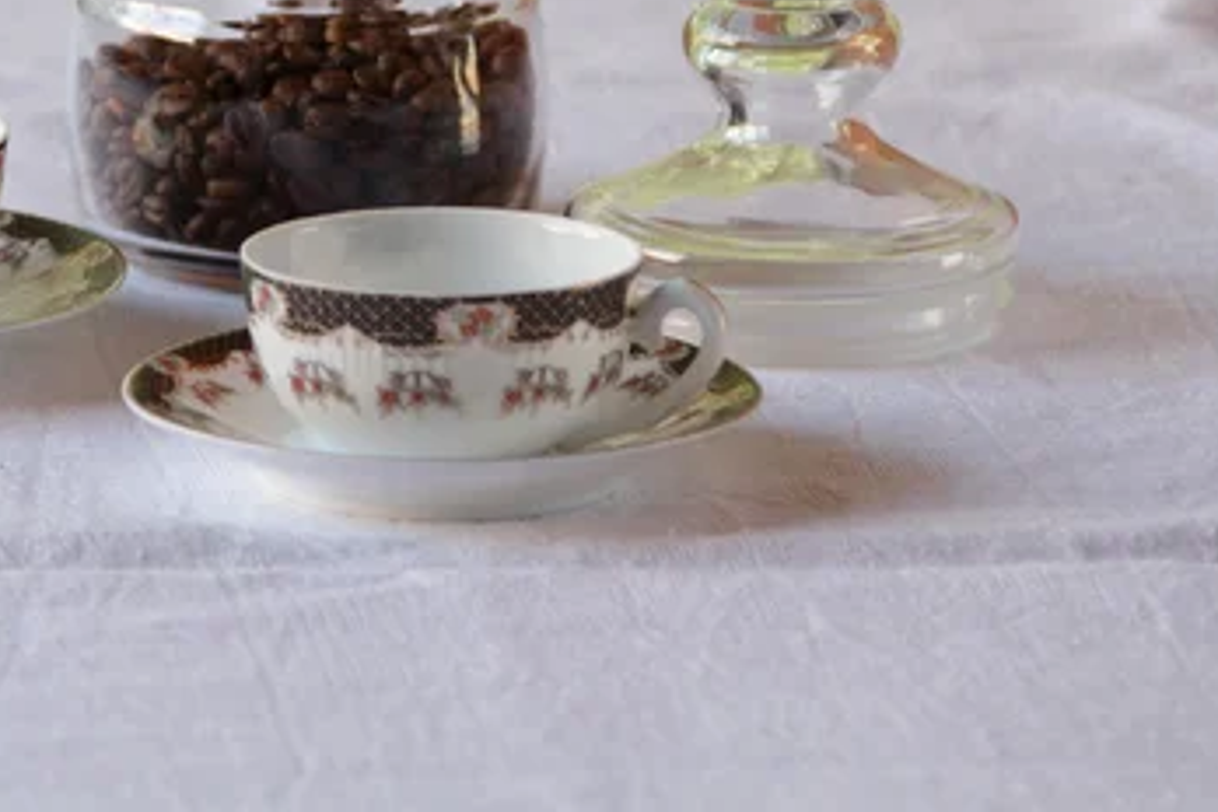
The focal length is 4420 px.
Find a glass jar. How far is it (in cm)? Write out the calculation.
Pixel: (299, 54)
Edge pixels: (75, 103), (537, 8)
Span in the image = sqrt((537 - 75)^2 + (103 - 8)^2) = 472 px
Actual span ≈ 11.8 cm
Distance from the camera = focal length * actual span / span in the image = 4420 * 11.8 / 472 = 110.5 cm
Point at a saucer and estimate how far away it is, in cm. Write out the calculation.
Pixel: (411, 491)
Edge pixels: (124, 400), (740, 421)
Span in the image = sqrt((740 - 124)^2 + (421 - 400)^2) = 616 px
Actual span ≈ 13.3 cm
Distance from the camera = focal length * actual span / span in the image = 4420 * 13.3 / 616 = 95.4 cm
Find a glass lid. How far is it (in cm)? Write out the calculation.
Pixel: (813, 187)
Edge pixels: (687, 22), (943, 348)
Span in the image = sqrt((943 - 687)^2 + (348 - 22)^2) = 415 px
Actual span ≈ 10.1 cm
Distance from the camera = focal length * actual span / span in the image = 4420 * 10.1 / 415 = 107.6 cm
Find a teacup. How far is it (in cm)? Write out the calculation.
Pixel: (463, 330)
Edge pixels: (250, 320), (722, 337)
Span in the image = sqrt((722 - 250)^2 + (337 - 320)^2) = 472 px
Actual span ≈ 10.1 cm
Distance from the camera = focal length * actual span / span in the image = 4420 * 10.1 / 472 = 94.6 cm
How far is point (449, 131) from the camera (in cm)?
110.5
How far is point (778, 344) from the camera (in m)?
1.057
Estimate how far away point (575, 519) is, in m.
0.951
